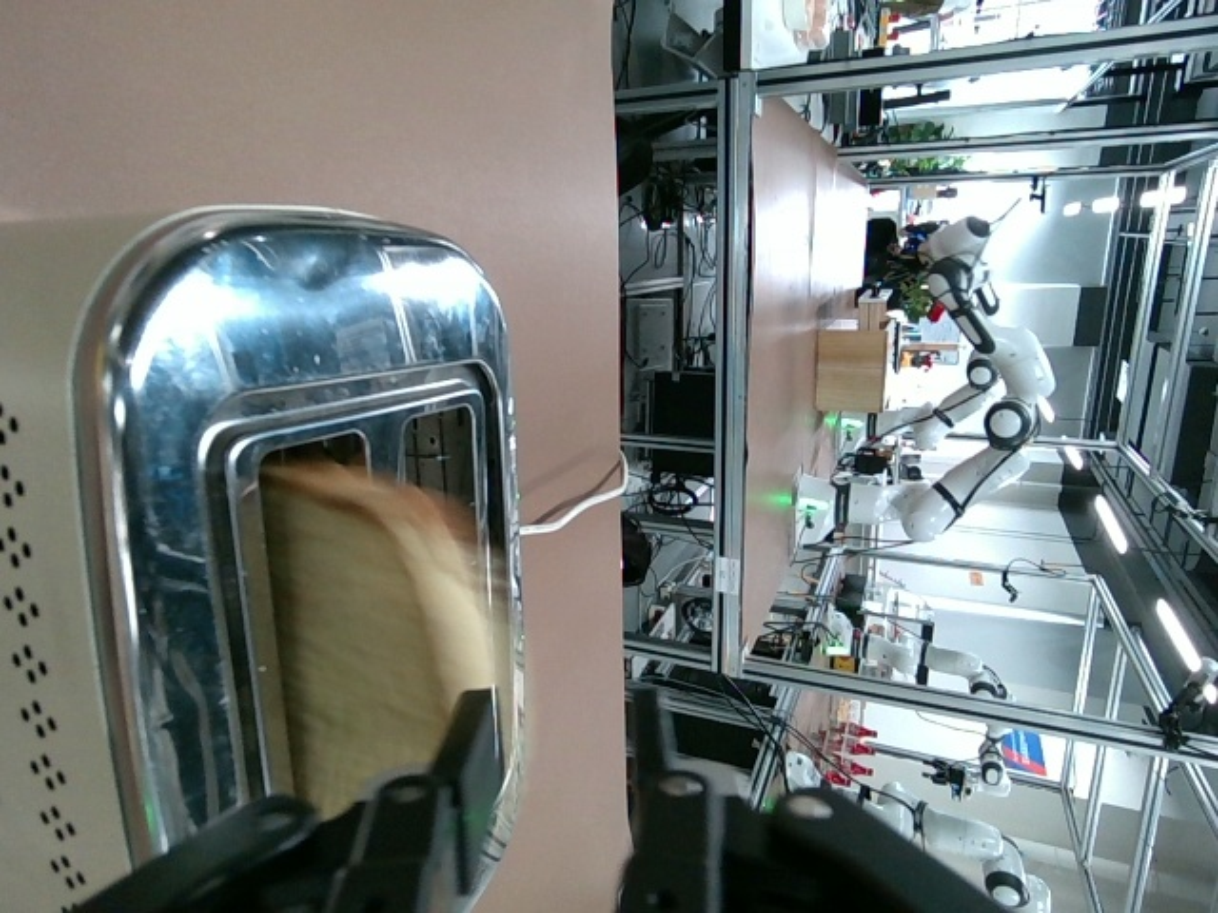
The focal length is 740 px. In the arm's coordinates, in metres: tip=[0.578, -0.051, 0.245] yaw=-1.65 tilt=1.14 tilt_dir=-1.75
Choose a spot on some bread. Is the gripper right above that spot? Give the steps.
Bread: pixel (370, 638)
Where the gripper would land: left of the picture
Error right in the picture ≈ -0.008 m (measured in the arm's xy plane; from this camera angle, the point appears right of the landing spot)
Error up in the picture ≈ 0.016 m
Picture right, in the arm's axes = (cos(yaw), sin(yaw)) = (cos(-1.65), sin(-1.65)) = (-0.079, -0.997)
Picture up, in the arm's axes = (-sin(yaw), cos(yaw)) = (0.997, -0.079)
Move = error right * picture right + error up * picture up = -0.008 * (-0.079, -0.997) + 0.016 * (0.997, -0.079) = (0.017, 0.007) m
New position = tip + move = (0.578, -0.051) + (0.017, 0.007) = (0.595, -0.044) m
Length of the move = sqrt(0.017^2 + 0.007^2) = 0.018 m
Lined up (within 0.02 m)? 0.018 < 0.02, so yes
